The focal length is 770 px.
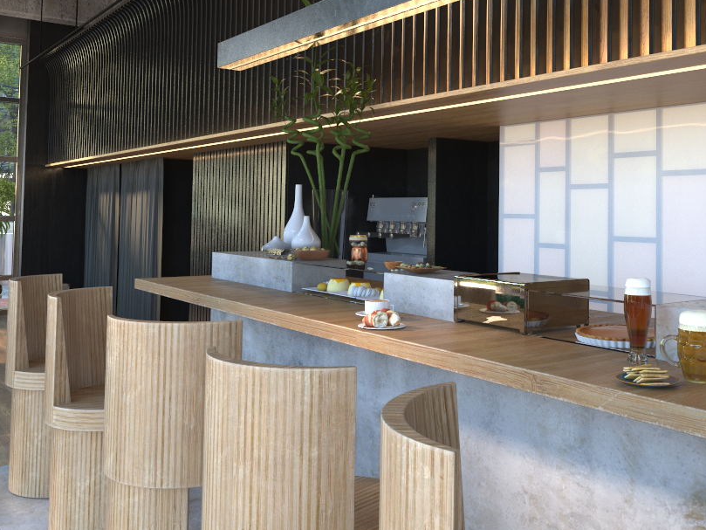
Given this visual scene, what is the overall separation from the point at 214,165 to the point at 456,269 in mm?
2878

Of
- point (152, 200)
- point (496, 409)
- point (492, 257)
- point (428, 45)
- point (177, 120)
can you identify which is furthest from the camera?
point (152, 200)

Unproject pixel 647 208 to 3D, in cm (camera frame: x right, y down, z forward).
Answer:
(157, -30, 400)

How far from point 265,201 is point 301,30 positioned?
299cm

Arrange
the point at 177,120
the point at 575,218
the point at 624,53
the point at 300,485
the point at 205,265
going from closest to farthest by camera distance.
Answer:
the point at 300,485 < the point at 624,53 < the point at 575,218 < the point at 177,120 < the point at 205,265

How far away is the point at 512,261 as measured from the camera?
490cm

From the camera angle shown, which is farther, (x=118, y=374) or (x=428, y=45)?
(x=428, y=45)

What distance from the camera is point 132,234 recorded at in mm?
9631

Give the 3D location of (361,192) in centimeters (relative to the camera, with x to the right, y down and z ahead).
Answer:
(8, -63, 679)

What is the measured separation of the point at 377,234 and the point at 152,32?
3.18 m

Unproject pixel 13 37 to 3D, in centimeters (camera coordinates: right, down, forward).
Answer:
(-465, -314, 1104)

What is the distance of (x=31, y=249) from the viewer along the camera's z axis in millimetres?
11277

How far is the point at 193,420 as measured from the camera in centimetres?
242

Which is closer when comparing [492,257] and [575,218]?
[575,218]

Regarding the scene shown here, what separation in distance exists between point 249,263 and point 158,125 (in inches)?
140

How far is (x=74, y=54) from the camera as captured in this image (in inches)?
392

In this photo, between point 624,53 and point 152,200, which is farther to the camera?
point 152,200

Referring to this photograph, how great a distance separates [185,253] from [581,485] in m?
7.33

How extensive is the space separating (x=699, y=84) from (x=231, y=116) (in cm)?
381

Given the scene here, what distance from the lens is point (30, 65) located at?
11.1 m

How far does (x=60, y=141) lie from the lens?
35.0 feet

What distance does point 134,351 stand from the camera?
7.99 ft

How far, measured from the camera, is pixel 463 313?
2.80 metres
